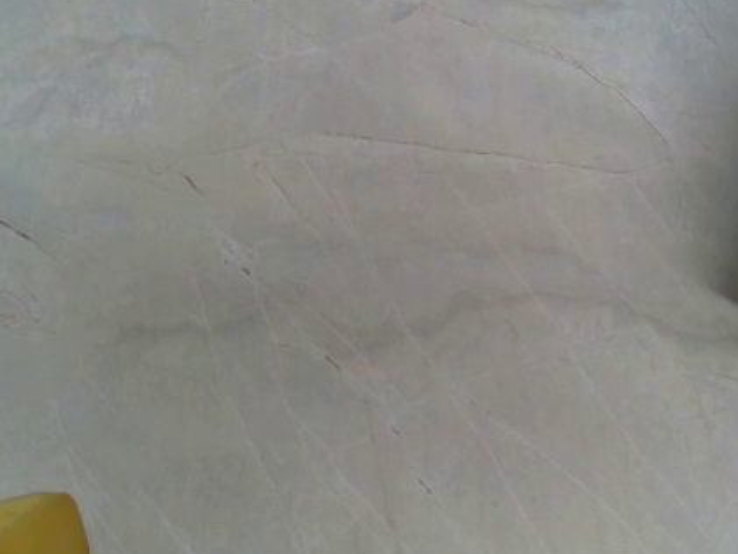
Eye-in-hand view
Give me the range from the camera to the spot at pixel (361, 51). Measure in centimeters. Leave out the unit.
20.8
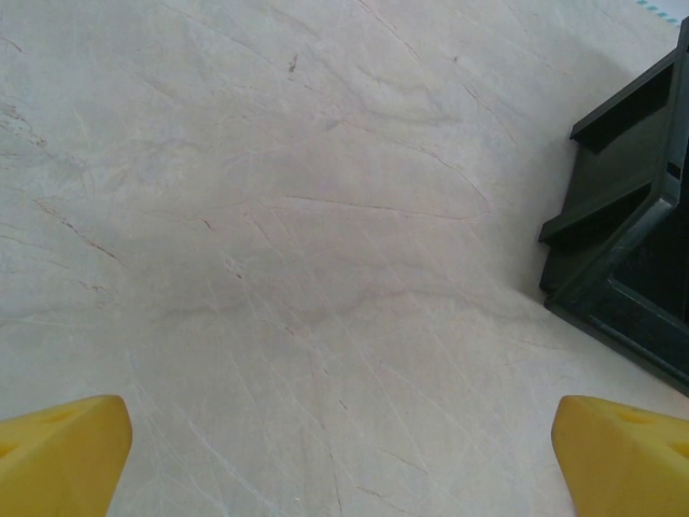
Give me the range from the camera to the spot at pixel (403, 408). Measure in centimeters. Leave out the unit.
18.8
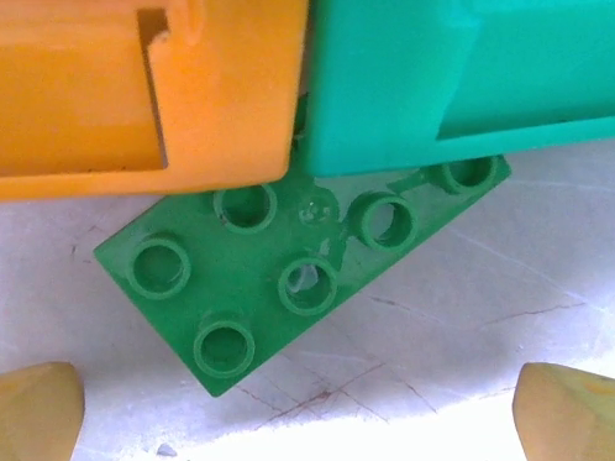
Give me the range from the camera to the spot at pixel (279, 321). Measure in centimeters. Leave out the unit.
8.2
